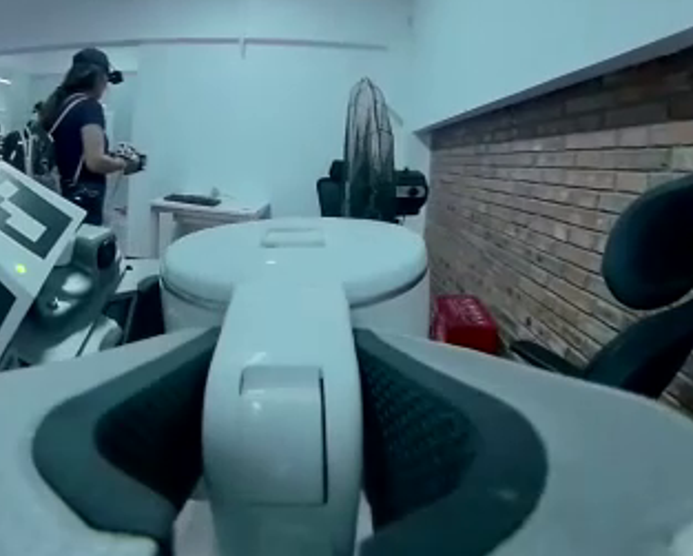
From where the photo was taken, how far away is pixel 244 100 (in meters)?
2.390

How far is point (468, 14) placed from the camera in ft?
4.147

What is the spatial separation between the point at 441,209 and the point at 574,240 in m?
1.292

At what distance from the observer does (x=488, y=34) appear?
1.133m

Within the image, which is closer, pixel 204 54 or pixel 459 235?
pixel 459 235

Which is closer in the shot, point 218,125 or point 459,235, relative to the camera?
point 459,235

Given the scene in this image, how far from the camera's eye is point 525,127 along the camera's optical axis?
120.1 centimetres

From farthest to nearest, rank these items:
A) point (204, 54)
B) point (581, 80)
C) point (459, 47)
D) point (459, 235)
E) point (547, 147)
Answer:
point (204, 54), point (459, 235), point (459, 47), point (547, 147), point (581, 80)

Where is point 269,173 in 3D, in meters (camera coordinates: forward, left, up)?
(2.591, 0.624, 0.825)

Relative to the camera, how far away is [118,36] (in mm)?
2088

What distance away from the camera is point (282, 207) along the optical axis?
8.773 feet

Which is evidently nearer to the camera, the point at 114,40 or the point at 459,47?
the point at 459,47

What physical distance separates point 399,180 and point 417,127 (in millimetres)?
1461

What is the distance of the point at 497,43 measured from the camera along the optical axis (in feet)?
3.560

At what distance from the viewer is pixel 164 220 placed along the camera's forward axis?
2293mm

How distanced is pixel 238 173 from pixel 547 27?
2.381m

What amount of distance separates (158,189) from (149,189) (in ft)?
0.298

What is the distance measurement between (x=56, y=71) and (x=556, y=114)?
227.13 inches

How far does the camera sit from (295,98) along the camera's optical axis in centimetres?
239.9

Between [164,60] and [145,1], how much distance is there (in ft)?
2.161

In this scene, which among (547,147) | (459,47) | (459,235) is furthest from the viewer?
(459,235)

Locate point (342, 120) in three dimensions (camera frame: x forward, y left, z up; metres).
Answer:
(2.468, 0.013, 1.224)

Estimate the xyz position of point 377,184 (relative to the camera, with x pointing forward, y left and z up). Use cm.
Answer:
(107.7, -10.6, 29.6)
